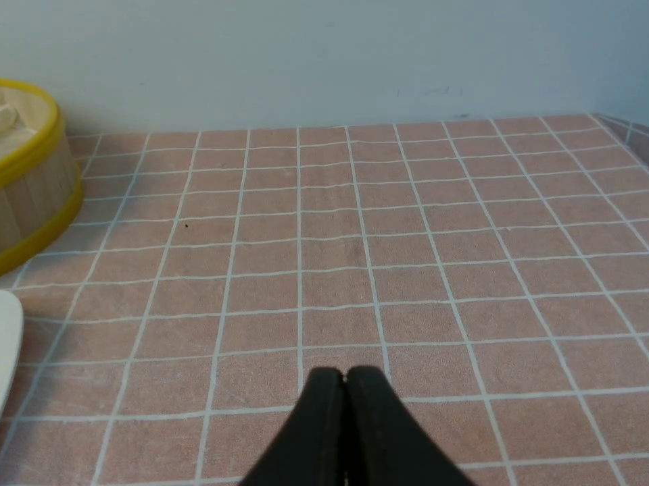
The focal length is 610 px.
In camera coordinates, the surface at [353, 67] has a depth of 57.9 centimetres.
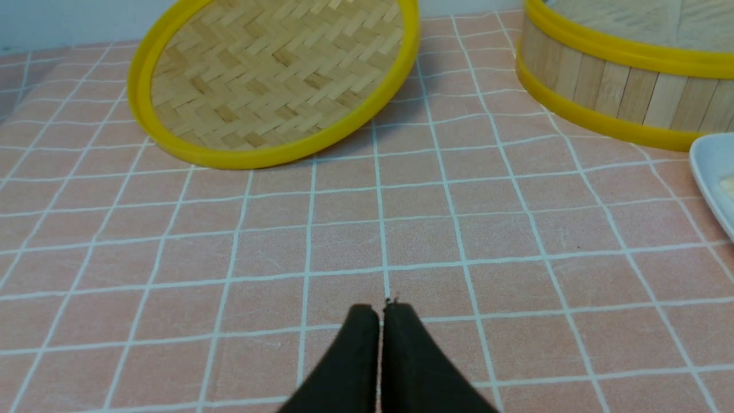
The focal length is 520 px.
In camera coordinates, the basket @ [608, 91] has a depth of 37.9 centimetres.
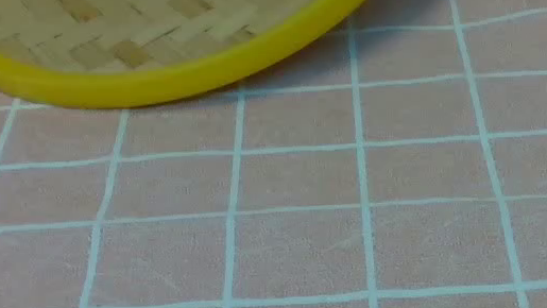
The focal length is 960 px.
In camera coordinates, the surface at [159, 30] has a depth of 41.3 centimetres.
